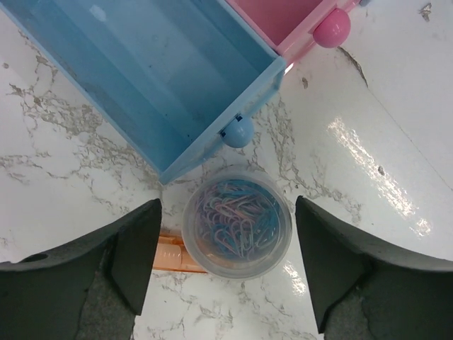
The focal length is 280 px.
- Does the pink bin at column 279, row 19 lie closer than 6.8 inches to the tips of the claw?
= Yes.
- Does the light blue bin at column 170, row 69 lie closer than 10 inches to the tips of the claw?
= Yes.
